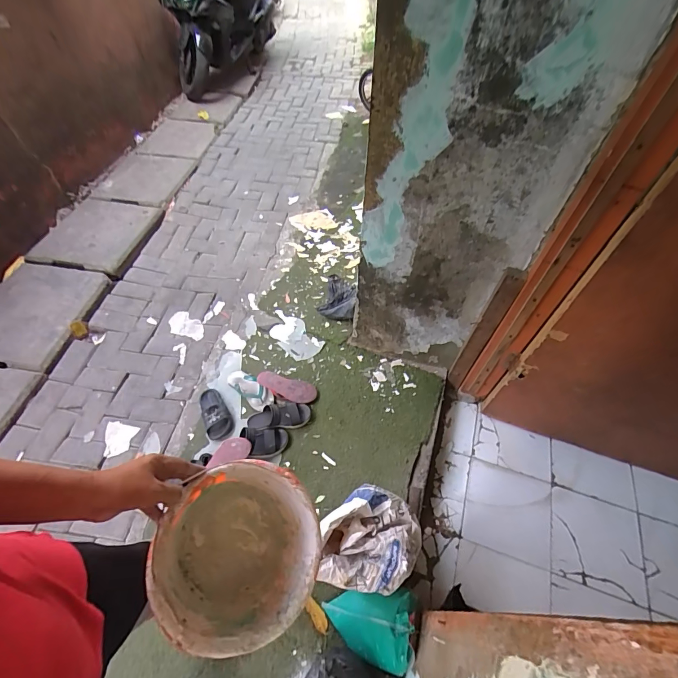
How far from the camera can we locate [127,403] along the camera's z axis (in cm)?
158.0

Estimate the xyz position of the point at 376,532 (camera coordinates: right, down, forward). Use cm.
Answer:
(9.5, 49.4, 92.2)

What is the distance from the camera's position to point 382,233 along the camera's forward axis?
1165mm

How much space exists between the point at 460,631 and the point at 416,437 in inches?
29.57

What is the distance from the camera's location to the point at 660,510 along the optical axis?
1.38 meters

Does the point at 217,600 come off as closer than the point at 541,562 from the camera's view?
Yes

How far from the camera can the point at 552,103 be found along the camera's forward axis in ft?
2.58

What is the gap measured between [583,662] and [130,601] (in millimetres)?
701

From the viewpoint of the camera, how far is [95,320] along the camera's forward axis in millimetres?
1915

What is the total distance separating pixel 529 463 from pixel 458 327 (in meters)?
0.64

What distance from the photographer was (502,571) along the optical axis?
1209 mm

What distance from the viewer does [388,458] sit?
53.00 inches

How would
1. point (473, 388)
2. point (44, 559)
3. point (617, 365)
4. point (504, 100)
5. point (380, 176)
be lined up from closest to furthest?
point (44, 559), point (504, 100), point (380, 176), point (617, 365), point (473, 388)

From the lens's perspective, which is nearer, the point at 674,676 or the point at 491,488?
the point at 674,676

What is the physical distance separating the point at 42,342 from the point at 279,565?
6.175 ft

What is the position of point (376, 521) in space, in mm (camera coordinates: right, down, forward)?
(98, 482, 952)

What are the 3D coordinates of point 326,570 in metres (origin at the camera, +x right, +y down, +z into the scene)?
(-0.030, 0.546, 0.849)

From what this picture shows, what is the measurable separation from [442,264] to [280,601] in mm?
989

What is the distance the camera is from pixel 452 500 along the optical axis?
1351 millimetres

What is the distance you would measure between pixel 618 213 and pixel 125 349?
200.4 centimetres

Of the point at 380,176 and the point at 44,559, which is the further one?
the point at 380,176

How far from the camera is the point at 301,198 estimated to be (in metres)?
2.71

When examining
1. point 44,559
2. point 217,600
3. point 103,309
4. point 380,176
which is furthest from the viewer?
point 103,309
